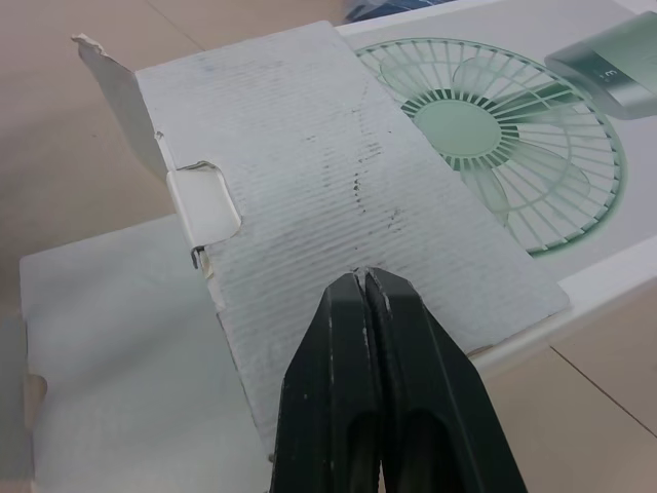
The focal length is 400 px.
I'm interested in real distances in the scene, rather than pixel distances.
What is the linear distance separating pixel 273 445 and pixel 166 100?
0.122m

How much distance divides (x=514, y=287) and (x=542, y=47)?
0.126 m

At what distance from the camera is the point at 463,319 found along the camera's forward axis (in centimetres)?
9.9

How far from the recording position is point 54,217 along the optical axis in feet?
0.734

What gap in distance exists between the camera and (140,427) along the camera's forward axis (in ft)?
0.541

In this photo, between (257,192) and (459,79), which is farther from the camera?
(459,79)

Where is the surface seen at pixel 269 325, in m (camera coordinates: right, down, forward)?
(-0.015, 0.019, 0.097)

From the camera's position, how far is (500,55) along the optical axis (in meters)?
0.169

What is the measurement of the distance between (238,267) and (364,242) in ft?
0.113

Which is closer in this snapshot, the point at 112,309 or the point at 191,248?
the point at 191,248

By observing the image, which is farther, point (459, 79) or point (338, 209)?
point (459, 79)

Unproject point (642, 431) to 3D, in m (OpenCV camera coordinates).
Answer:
(0.142, 0.085, 0.183)

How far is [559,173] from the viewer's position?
135 mm

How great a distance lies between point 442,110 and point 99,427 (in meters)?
0.186

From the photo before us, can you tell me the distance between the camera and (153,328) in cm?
18.8

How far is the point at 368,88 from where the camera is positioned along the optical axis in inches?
5.71

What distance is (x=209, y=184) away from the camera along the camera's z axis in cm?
12.2

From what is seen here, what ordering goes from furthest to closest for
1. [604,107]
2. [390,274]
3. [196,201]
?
[604,107]
[196,201]
[390,274]

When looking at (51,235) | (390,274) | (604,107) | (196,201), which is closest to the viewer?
(390,274)

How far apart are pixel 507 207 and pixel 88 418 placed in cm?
18.2

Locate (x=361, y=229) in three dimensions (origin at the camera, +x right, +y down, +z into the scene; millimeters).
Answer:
(9, -5, 113)

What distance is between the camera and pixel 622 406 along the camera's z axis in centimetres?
18.9

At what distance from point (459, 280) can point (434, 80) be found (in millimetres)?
93
